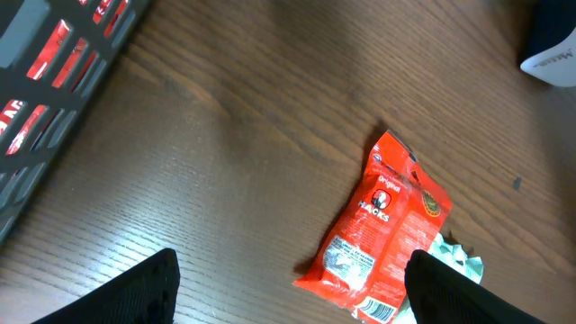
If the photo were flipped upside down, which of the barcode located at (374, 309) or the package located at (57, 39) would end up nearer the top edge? the barcode
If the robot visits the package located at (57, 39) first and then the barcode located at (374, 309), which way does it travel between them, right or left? right
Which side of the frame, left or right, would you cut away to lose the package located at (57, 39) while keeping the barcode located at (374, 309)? left
